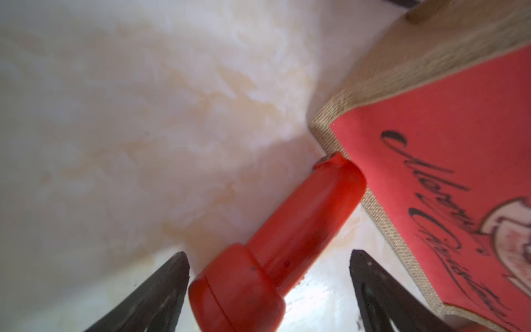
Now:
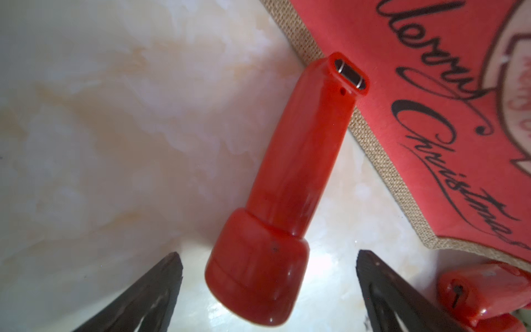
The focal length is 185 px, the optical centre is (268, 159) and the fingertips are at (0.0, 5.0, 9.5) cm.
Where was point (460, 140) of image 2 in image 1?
[464, 250]
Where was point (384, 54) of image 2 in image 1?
[405, 180]
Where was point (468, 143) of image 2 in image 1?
[470, 254]
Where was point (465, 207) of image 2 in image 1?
[468, 289]
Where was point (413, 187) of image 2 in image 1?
[423, 264]
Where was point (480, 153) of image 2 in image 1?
[479, 262]
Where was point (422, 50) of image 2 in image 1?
[436, 195]
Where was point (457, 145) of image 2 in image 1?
[462, 252]
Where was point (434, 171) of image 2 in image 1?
[442, 258]
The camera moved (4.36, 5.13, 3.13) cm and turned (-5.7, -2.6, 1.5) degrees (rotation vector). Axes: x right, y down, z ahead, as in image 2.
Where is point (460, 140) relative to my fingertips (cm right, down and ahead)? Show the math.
Same point in image 1: (464, 250)
Lens distortion: small, but non-square pixels can throw off triangulation
Depth by eye ≈ 9.8 cm
Right of the camera = (x - centre x) × depth / focal length = (460 - 268) × 9.8 / 185 = 10.2 cm
Down from the camera = (y - centre y) × depth / focal length = (140 - 159) × 9.8 / 185 = -1.0 cm
Offset = (right, down, depth) - fingertips = (10.2, -1.0, 9.8) - (0.0, 5.0, 9.5) = (10.2, -6.0, 0.3) cm
If I closed now, would that point be between the fingertips? no
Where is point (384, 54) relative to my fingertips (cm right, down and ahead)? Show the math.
Same point in image 1: (405, 180)
Lens distortion: small
Corrected for the turn = (405, 180) rotated by (5.7, 2.6, -1.5) degrees = (418, 158)
Disparity in y = 158 - 54 = 104 px
Pixels from centre = 158 - 159 = -1 px
Depth = (focal length × move down - pixels from centre × move ahead) / disparity = (185 × 5.13 - (-1) × 3.13) / 104 = (949.05 - (-3.13)) / 104 = 952.18 / 104 = 9.2 cm
Right of the camera ≈ 5.8 cm
Down from the camera ≈ -4.9 cm
Offset = (right, down, depth) - fingertips = (5.8, -4.9, 9.2) - (0.0, 5.0, 9.5) = (5.8, -9.9, -0.3) cm
If I closed now, would that point be between the fingertips? no
